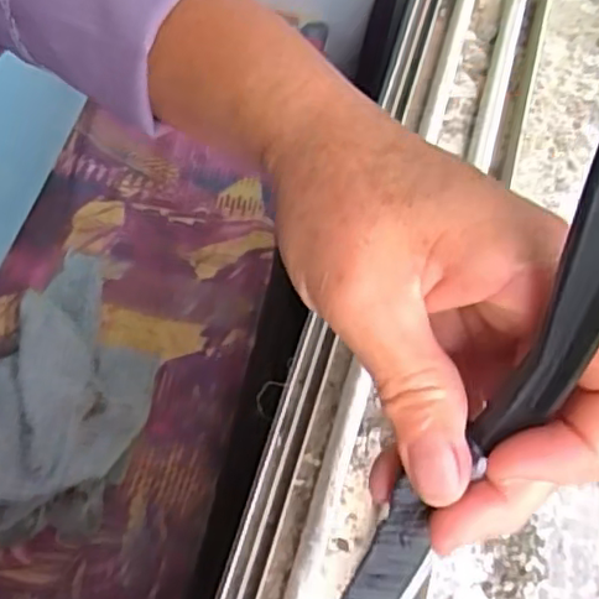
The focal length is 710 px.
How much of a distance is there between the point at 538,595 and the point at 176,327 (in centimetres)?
38.4

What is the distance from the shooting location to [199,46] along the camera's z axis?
0.22m

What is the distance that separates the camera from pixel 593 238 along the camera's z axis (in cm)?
15.6

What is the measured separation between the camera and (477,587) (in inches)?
12.89

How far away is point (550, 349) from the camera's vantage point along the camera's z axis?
0.579 feet

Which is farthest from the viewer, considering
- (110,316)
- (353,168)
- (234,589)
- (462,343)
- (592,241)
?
(110,316)

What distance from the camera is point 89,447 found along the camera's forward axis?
0.56 meters

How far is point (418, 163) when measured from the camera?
7.58 inches

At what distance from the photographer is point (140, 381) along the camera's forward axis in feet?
2.03

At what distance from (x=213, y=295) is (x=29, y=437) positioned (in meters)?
0.20

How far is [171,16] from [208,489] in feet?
1.41

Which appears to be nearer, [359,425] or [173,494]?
[359,425]

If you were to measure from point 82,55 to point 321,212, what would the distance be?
0.402ft

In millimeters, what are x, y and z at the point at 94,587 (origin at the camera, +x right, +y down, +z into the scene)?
(-155, 215, 555)

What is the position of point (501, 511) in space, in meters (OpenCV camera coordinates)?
(0.052, 0.055, 0.199)

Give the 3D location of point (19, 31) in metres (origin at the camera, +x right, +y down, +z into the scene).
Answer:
(-0.109, -0.104, 0.261)

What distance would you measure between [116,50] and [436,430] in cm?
16.1

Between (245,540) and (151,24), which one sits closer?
(151,24)

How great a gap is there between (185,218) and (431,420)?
20.62 inches

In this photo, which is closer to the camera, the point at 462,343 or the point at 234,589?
the point at 462,343

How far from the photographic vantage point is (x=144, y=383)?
0.62 metres

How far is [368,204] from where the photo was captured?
189mm

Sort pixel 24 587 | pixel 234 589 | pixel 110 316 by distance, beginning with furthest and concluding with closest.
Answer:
pixel 110 316 → pixel 24 587 → pixel 234 589
